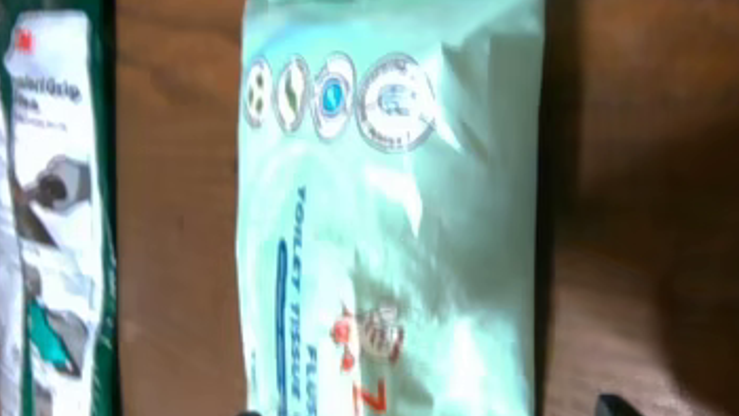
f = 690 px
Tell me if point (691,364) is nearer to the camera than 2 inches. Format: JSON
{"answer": false}
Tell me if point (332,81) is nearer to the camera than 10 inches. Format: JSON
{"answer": true}
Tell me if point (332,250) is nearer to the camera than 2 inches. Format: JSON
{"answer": false}
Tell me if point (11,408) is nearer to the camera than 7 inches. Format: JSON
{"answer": false}
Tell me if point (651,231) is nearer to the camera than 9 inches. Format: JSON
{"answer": true}
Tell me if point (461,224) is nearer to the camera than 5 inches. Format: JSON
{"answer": true}
